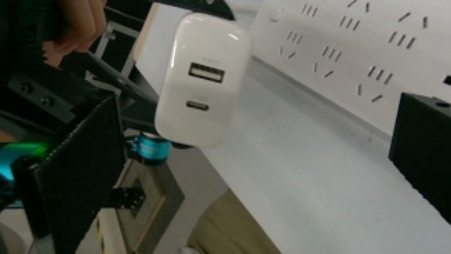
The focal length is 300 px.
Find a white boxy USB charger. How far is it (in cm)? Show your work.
Pixel: (211, 44)
Edge pixels: (188, 143), (220, 18)
Span in the image = √((220 − 188)² + (143 − 18)²) = 129 px
True span ≈ 4.8 cm
Distance = focal length × true span / span in the image = 300 × 4.8 / 129 = 11.2 cm
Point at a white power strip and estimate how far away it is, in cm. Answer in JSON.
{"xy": [370, 42], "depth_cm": 20.7}
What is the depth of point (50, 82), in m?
0.13
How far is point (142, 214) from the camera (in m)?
2.05
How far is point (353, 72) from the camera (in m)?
0.21
